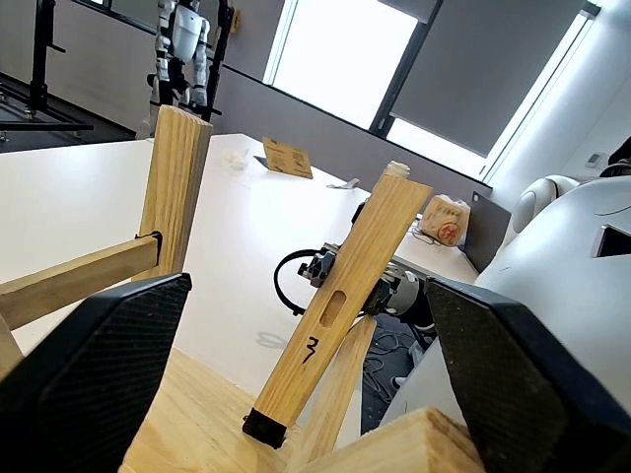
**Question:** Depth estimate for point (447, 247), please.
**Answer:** 1127 mm.

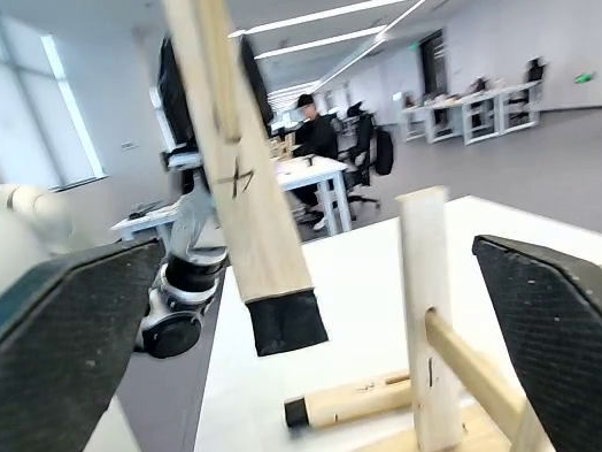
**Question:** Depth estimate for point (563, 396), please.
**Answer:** 64 mm.

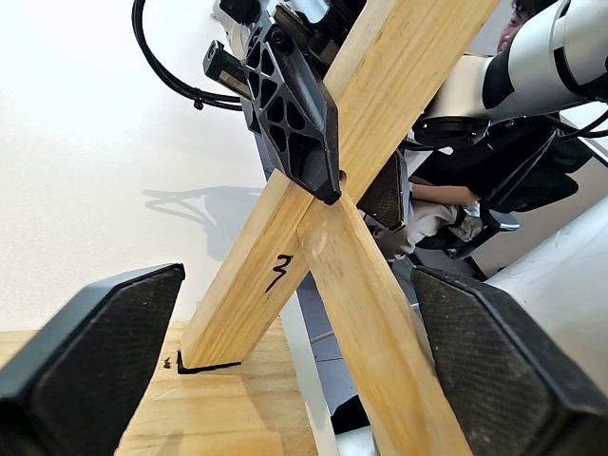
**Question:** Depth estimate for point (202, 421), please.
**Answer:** 158 mm.

